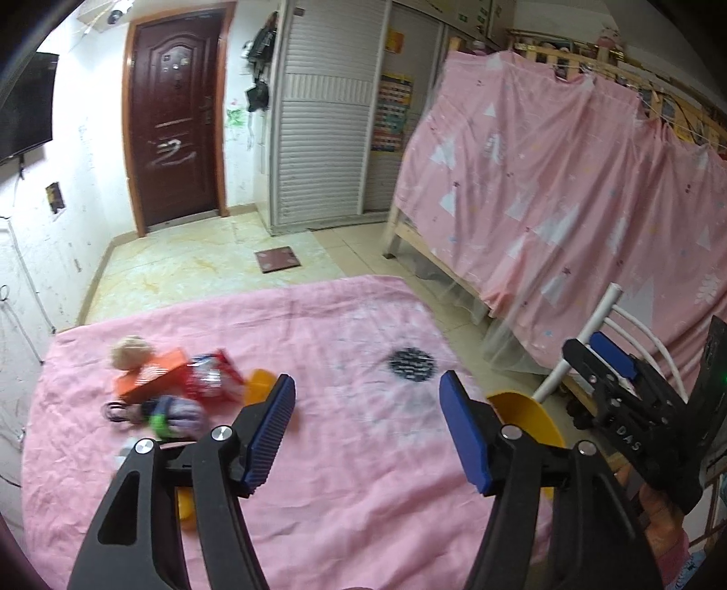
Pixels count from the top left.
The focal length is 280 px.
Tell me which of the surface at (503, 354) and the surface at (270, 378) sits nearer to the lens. the surface at (270, 378)
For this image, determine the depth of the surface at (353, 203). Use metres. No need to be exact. Depth: 2.2 metres.
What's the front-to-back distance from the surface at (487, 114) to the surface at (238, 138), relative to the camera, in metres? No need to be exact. by 0.8 metres
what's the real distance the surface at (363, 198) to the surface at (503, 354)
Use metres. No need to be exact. I get 1.7 metres.
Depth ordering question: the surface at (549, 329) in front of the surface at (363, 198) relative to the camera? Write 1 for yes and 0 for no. 1
